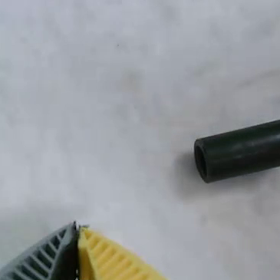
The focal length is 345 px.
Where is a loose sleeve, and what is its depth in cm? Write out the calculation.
Location: (246, 150)
Endpoints: (240, 129), (251, 173)
Apparent size = sqrt((251 - 240)^2 + (173 - 129)^2) = 45 px
Actual size: about 1.7 cm
Distance from the camera = focal length * actual size / apparent size = 345 * 1.7 / 45 = 13.0 cm
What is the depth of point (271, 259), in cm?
13.5
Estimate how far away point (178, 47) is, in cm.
15.6
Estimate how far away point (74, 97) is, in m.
0.15
